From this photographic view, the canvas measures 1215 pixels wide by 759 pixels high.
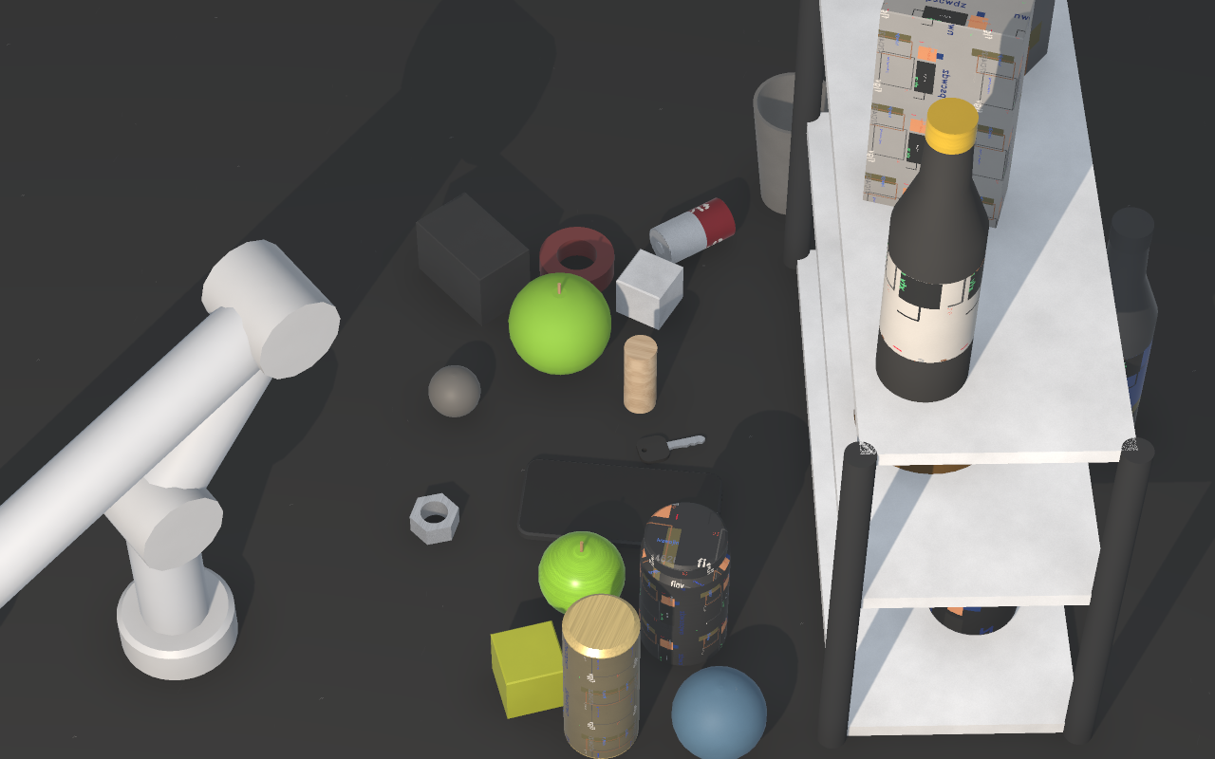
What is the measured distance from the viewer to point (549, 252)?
2.495m

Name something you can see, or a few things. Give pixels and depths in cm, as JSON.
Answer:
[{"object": "key", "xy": [663, 448], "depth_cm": 239.1}, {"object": "ball", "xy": [454, 391], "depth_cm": 238.5}]

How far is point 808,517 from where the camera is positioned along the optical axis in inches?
92.69

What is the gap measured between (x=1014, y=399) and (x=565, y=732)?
43.1cm

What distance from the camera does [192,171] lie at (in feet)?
8.452

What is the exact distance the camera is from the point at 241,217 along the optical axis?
2544 millimetres

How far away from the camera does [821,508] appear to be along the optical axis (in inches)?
92.34

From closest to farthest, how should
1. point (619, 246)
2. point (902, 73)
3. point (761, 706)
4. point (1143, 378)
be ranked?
1. point (902, 73)
2. point (761, 706)
3. point (1143, 378)
4. point (619, 246)

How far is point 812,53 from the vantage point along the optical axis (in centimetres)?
232.2

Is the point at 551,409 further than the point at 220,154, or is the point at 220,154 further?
the point at 220,154

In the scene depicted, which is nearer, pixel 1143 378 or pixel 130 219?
pixel 1143 378

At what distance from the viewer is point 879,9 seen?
87.87 inches

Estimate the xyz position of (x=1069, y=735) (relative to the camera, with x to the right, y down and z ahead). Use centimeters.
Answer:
(32.6, 25.1, 222.5)

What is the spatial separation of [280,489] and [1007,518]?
1.854 ft

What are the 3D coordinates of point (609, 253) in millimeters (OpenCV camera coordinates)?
(2, -99, 2494)

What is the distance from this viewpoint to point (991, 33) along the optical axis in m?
1.967

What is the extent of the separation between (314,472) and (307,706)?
0.690ft

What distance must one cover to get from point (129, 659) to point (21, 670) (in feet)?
0.257
